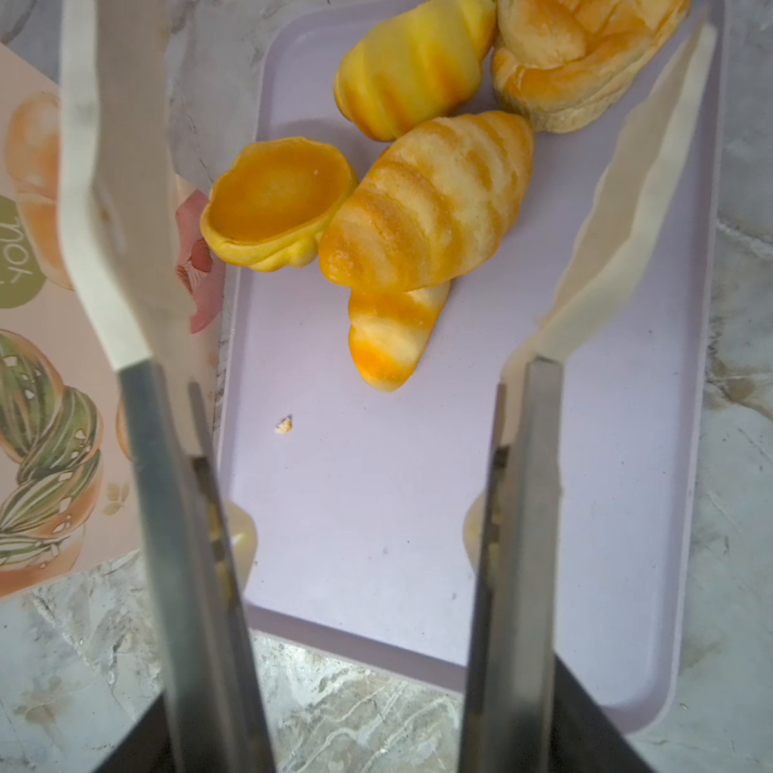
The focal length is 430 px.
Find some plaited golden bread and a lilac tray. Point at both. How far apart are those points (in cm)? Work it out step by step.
Plaited golden bread: pixel (422, 223), depth ≈ 19.2 cm
Lilac tray: pixel (358, 489), depth ≈ 26.9 cm
Offset across the image ≈ 13.2 cm
Depth offset = 26.9 − 19.2 = 7.7 cm
Total distance = √(offset across the image² + depth offset²) = √(13.2² + 7.7²) = 15.3 cm
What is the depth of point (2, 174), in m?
0.167
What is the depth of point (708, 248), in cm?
21.5
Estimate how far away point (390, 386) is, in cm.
25.0
